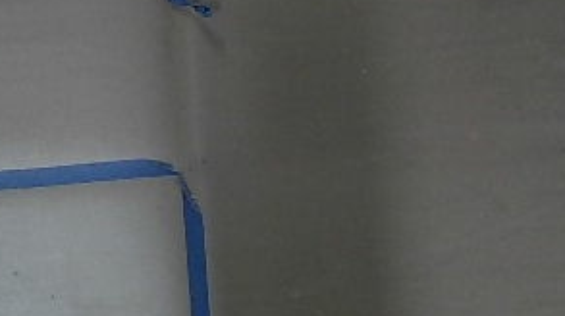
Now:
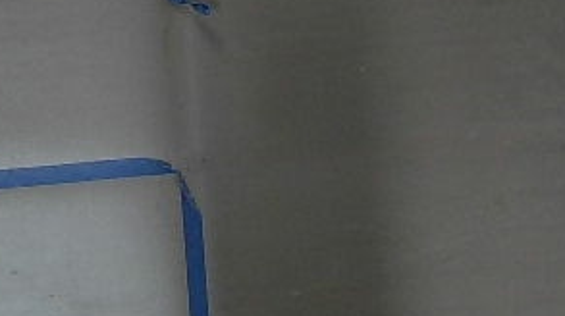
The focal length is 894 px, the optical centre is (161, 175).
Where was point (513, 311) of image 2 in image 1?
[514, 312]
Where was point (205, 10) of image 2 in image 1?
[206, 12]
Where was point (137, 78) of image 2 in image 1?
[139, 79]
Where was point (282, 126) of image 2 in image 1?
[283, 127]
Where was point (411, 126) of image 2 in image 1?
[412, 127]
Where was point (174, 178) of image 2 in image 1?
[175, 179]
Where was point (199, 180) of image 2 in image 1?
[200, 181]
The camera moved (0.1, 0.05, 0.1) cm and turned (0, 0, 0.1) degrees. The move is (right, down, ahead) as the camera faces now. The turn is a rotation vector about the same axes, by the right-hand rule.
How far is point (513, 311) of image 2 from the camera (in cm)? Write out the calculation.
In image 1: (514, 312)
Lens distortion: small
With the camera's turn undone = (514, 312) rotated by (0, 0, -0.1) degrees = (514, 311)
Parallax in x = 514 - 513 = 1 px, too small to triangulate
Estimated depth ≈ 47.5 cm
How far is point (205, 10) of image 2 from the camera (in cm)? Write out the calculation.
In image 1: (206, 12)
Lens distortion: small
With the camera's turn undone = (206, 12) rotated by (0, 0, -0.1) degrees = (206, 12)
Parallax in y = 12 - 10 = 2 px, too small to triangulate
Estimated depth ≈ 45.7 cm
